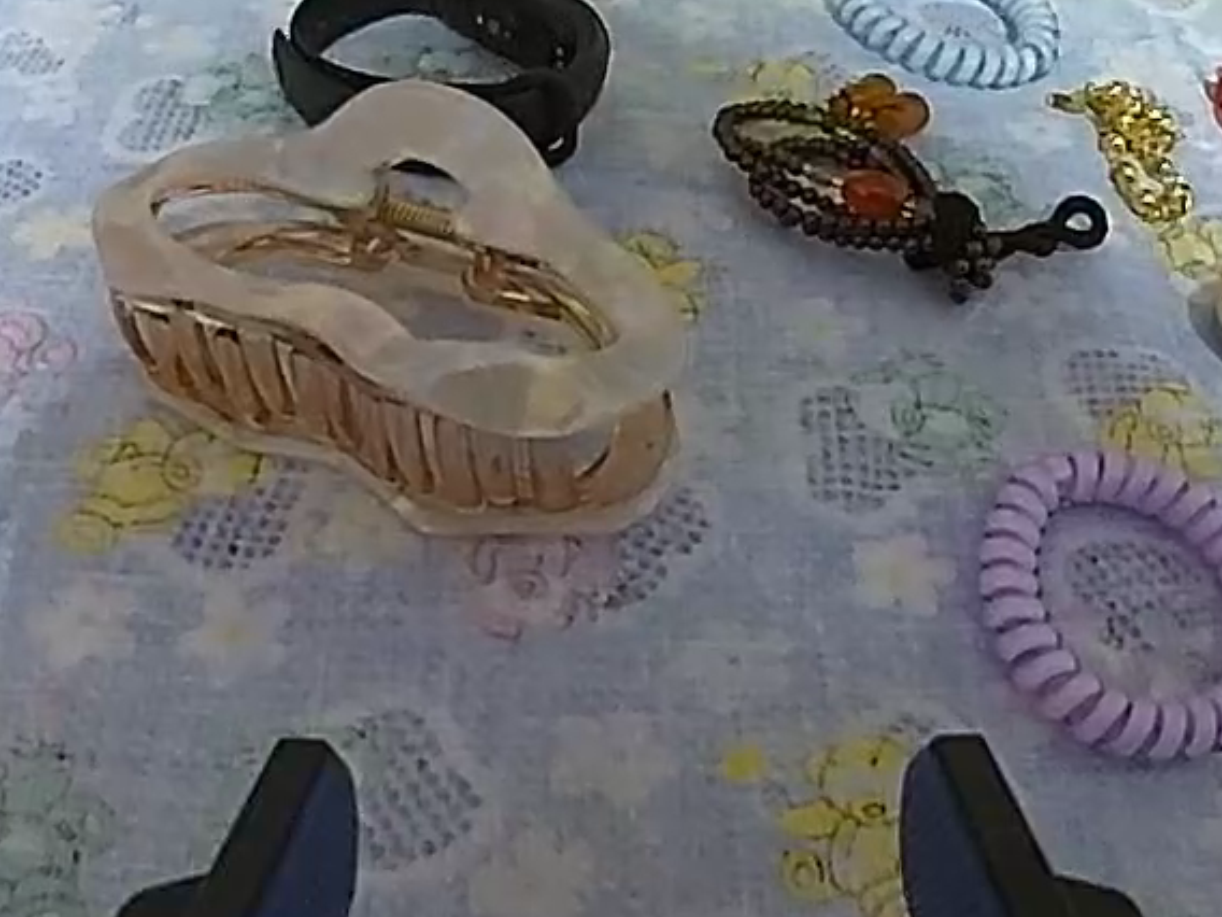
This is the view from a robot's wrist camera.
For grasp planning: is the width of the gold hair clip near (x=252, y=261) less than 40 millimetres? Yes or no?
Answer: no
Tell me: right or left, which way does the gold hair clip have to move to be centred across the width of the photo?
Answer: right
